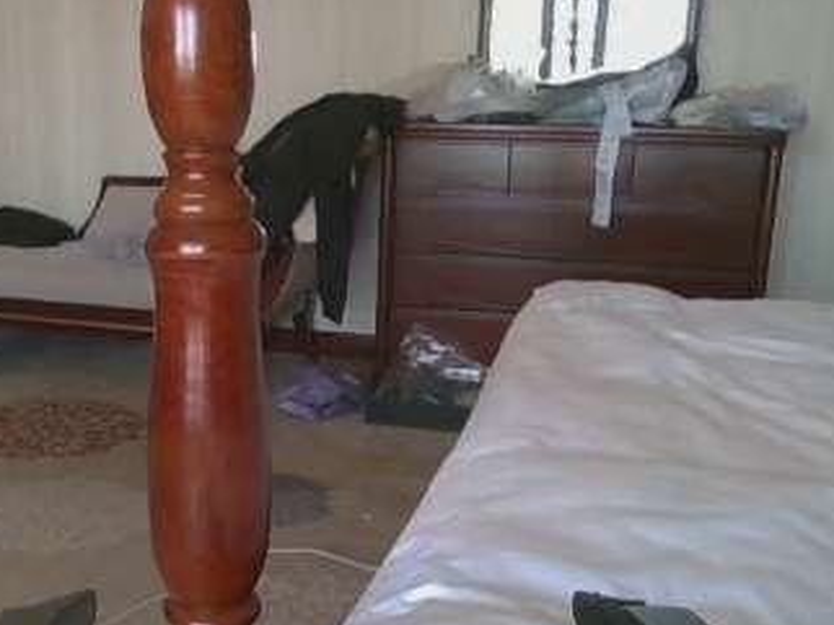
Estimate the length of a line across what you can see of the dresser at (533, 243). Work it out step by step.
Physical size ≈ 114.4 cm
Endpoints: (382, 243), (770, 243)
Size in the image = 770 − 382 = 388 px
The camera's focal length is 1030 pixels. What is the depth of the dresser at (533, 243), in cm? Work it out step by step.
Depth = focal length × physical size / size in the image = 1030 × 114.4 / 388 = 303.7 cm
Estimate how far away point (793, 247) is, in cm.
333.3
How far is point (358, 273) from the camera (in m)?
3.506
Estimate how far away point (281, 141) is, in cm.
302.2
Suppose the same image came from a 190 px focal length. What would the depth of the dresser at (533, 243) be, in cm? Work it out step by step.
Depth = focal length × physical size / size in the image = 190 × 114.4 / 388 = 56.0 cm
